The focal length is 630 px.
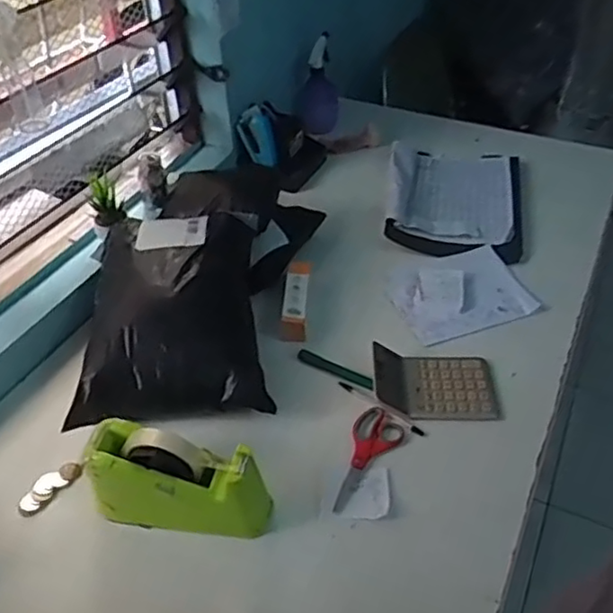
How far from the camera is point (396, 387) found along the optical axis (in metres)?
0.84

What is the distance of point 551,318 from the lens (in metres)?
0.96

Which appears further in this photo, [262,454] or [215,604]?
[262,454]

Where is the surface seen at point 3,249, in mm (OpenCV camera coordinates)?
(-467, -88, 968)

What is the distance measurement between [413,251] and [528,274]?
0.19m

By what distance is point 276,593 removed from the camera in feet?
2.23

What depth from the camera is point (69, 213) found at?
1051 millimetres

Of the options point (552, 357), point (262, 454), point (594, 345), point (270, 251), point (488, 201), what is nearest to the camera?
point (262, 454)

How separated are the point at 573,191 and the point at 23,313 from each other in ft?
3.19

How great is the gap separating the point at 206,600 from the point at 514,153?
1.02m

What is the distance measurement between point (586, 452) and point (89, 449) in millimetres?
1403

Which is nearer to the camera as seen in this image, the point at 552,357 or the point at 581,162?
the point at 552,357

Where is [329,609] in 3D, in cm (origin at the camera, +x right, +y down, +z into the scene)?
(2.4, 32.1, 66.7)

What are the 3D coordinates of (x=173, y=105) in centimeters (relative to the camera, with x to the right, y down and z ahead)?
(-25.6, -38.9, 121.8)

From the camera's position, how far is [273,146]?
1250mm

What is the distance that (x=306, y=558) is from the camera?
2.309 feet

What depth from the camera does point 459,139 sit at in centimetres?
132.3

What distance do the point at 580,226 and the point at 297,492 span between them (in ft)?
2.35

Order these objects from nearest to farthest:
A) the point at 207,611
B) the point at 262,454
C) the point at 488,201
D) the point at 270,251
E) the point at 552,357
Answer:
the point at 207,611, the point at 262,454, the point at 552,357, the point at 270,251, the point at 488,201

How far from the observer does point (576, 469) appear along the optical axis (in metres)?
1.63

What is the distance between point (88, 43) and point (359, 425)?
909 mm

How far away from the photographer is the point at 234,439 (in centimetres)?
82.1
